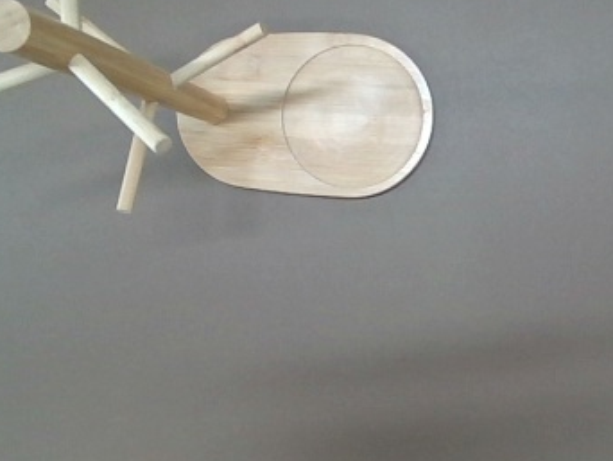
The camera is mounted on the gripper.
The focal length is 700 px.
[request] From the camera, how far is the spot at <291, 36> in inches?
[reply] About 23.5 inches.
[request] Which object lies further away from the lens, the spot at <2, 201> or the spot at <513, 325>?
[reply] The spot at <2, 201>.
[request] Camera-to-rack at <307, 110> range in inches?
[reply] About 23.5 inches.
